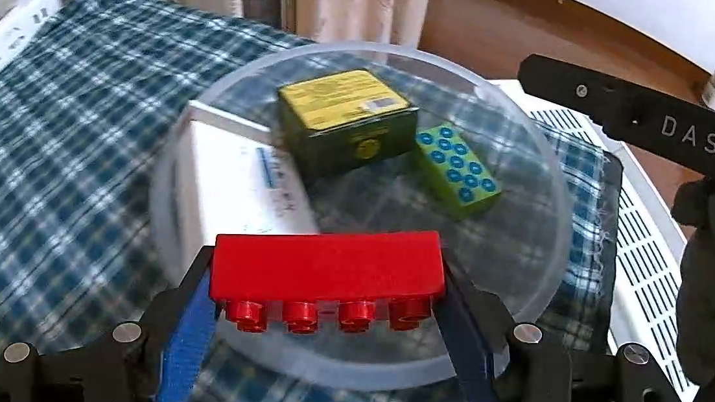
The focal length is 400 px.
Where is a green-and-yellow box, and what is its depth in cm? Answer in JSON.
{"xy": [346, 117], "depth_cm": 21.4}
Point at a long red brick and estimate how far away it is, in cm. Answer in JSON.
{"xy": [324, 271], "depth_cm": 9.8}
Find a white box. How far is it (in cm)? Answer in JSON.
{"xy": [233, 189], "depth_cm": 18.3}
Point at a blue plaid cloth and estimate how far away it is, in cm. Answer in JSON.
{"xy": [51, 164], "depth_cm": 23.7}
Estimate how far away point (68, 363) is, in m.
0.063
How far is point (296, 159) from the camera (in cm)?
22.8
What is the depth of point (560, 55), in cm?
178.5
